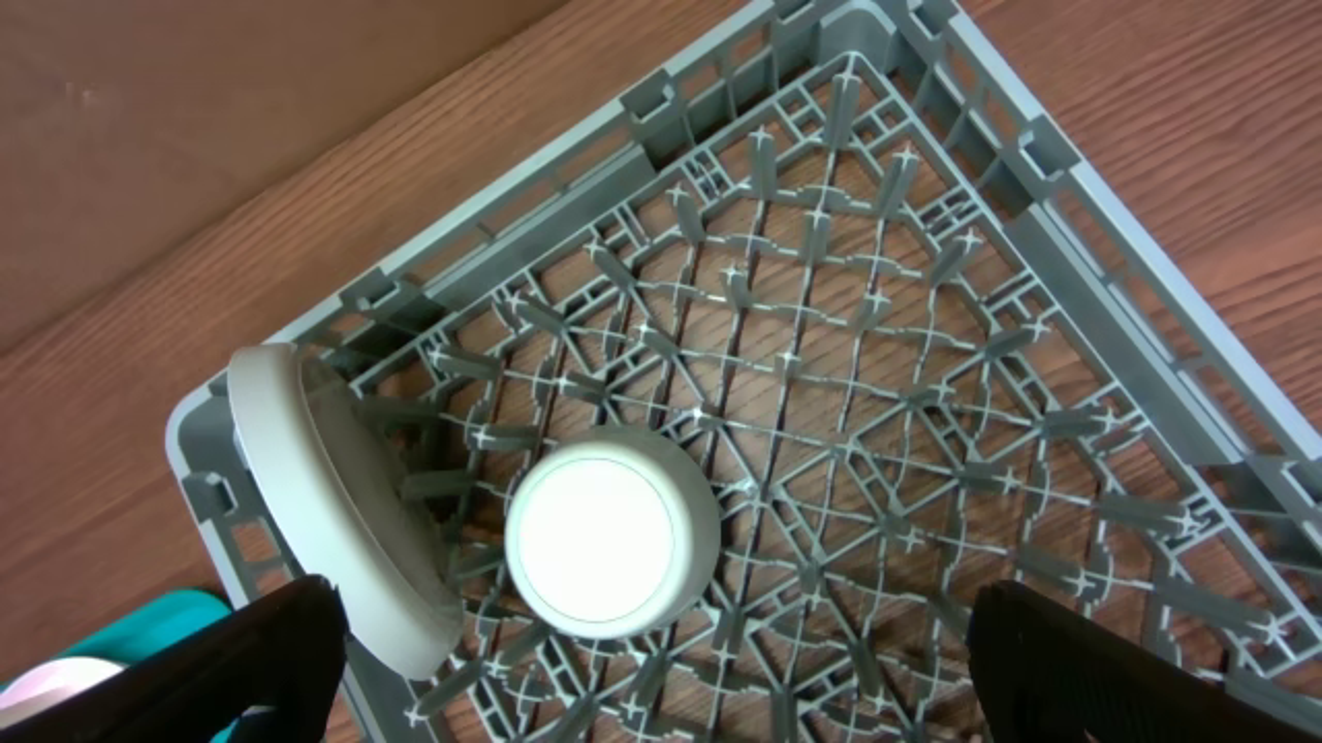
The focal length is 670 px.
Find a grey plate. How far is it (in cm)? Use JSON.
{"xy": [333, 519], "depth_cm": 25.8}
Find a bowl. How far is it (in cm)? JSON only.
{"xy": [602, 541], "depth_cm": 33.7}
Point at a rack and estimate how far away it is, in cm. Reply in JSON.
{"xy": [930, 310], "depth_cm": 40.6}
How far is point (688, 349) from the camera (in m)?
0.430
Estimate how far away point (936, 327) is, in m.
0.406
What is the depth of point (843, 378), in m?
0.413
